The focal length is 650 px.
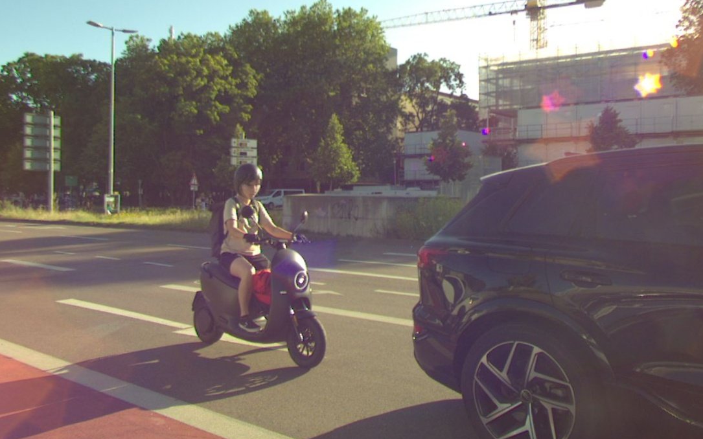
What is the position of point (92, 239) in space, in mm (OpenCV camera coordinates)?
(-7887, 583, 19929)

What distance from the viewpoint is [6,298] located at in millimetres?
9149

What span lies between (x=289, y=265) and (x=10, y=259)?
38.5 feet

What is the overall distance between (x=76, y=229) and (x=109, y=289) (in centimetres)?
1672

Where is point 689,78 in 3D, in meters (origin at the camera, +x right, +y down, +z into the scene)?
(30.85, -12.53, 57.92)

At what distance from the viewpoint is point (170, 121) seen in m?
68.3

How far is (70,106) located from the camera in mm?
74918

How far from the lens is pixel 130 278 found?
36.3ft

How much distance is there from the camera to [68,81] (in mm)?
75802

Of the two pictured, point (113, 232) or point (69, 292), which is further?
point (113, 232)

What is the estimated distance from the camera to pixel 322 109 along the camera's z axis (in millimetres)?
79140

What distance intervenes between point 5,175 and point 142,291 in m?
70.4

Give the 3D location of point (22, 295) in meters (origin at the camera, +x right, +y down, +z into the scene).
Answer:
(-4.62, 1.03, 9.22)

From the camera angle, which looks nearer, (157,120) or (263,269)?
(263,269)

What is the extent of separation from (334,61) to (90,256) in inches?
2603

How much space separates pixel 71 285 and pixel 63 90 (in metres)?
72.2

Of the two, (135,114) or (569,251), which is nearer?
(569,251)

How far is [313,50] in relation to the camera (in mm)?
77792

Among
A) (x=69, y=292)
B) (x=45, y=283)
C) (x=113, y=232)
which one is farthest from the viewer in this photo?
(x=113, y=232)

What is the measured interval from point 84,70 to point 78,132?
7897 mm

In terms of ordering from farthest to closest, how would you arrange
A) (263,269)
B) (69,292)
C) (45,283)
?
(45,283) → (69,292) → (263,269)

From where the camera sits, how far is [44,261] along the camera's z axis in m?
14.2

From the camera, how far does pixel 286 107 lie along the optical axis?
7461 cm
